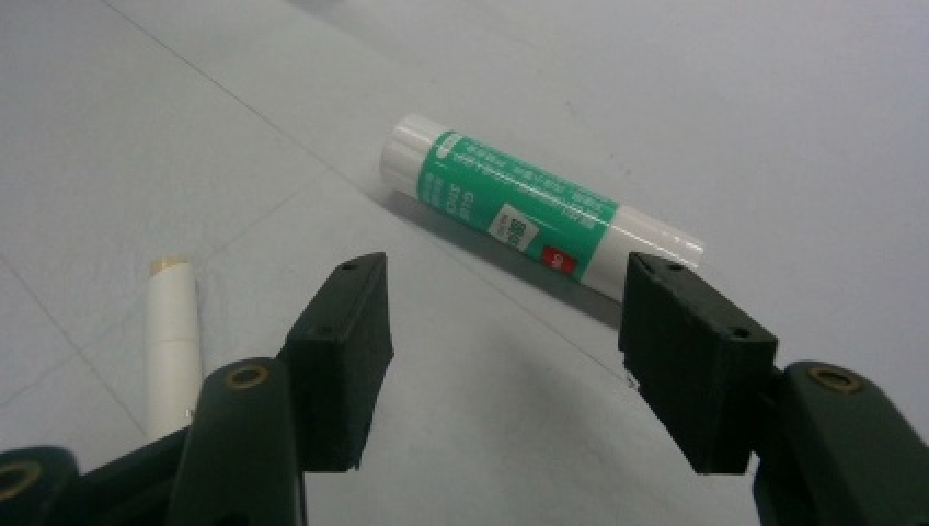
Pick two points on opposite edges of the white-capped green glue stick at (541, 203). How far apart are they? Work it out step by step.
Actual span: about 2.4 cm
Endpoints: (520, 251), (554, 175)
Span in the image = sqrt((554 - 520)^2 + (251 - 175)^2) = 83 px
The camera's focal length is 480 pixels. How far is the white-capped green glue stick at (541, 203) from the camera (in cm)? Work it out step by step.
Depth = focal length * actual span / span in the image = 480 * 2.4 / 83 = 13.9 cm
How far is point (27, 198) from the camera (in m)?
0.159
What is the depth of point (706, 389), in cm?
7.3
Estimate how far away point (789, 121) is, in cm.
19.3
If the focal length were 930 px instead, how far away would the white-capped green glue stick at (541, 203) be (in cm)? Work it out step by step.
Depth = focal length * actual span / span in the image = 930 * 2.4 / 83 = 26.9 cm
